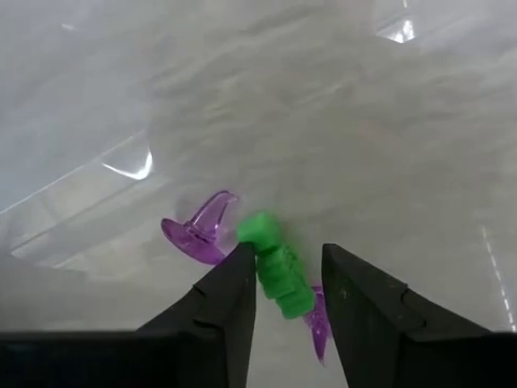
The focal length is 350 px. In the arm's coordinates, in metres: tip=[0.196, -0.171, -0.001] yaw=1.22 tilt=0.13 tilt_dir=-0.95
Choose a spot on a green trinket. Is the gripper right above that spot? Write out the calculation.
Green trinket: at (274, 271)
Spot straight below the gripper: (290, 258)
Gap right in the image ≈ -0.005 m
Gap up in the image ≈ -0.002 m
Image right, in the arm's axes = (cos(yaw), sin(yaw)) = (cos(1.22), sin(1.22)) = (0.344, 0.939)
Image up, in the arm's axes = (-sin(yaw), cos(yaw)) = (-0.939, 0.344)
Move = gap right × image right + gap up × image up = -0.005 × (0.344, 0.939) + (-0.002) × (-0.939, 0.344) = (0.000, -0.005) m
Goal = tip + move = (0.196, -0.171) + (0.000, -0.005) = (0.196, -0.176) m
Distance to move = √(0.000² + (-0.005)²) = 0.005 m
Lined up (within 0.02 m)? 0.005 < 0.02, so yes
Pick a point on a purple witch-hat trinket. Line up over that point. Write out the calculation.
Purple witch-hat trinket: at (199, 229)
Spot straight below the gripper: (290, 258)
Gap right in the image ≈ -0.031 m
Gap up in the image ≈ 0.005 m
Image right, in the arm's axes = (cos(yaw), sin(yaw)) = (cos(1.22), sin(1.22)) = (0.344, 0.939)
Image up, in the arm's axes = (-sin(yaw), cos(yaw)) = (-0.939, 0.344)
Move = gap right × image right + gap up × image up = -0.031 × (0.344, 0.939) + 0.005 × (-0.939, 0.344) = (-0.015, -0.027) m
Goal = tip + move = (0.196, -0.171) + (-0.015, -0.027) = (0.181, -0.198) m
Distance to move = √((-0.015)² + (-0.027)²) = 0.031 m
Lined up before the move (within 0.02 m)? 0.031 ≥ 0.02, so no
